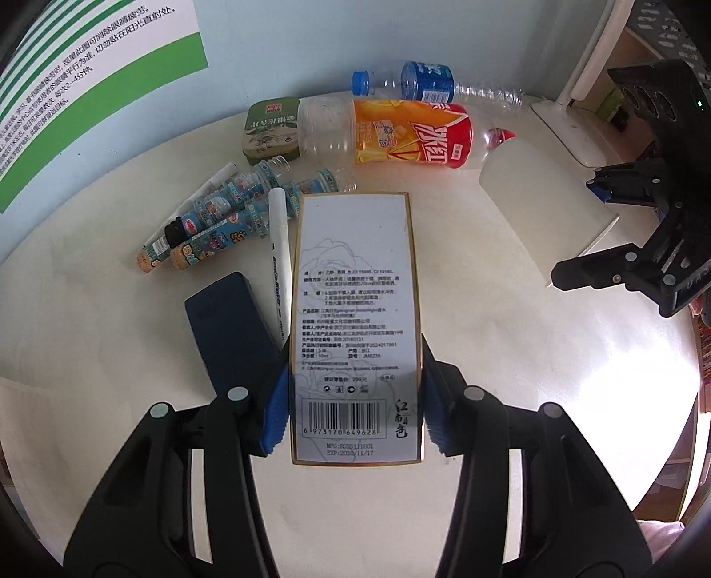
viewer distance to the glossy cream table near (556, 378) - 20.9 cm.
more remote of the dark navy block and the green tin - The green tin.
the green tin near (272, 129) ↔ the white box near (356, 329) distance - 25.8 cm.
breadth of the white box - 4.9 cm.
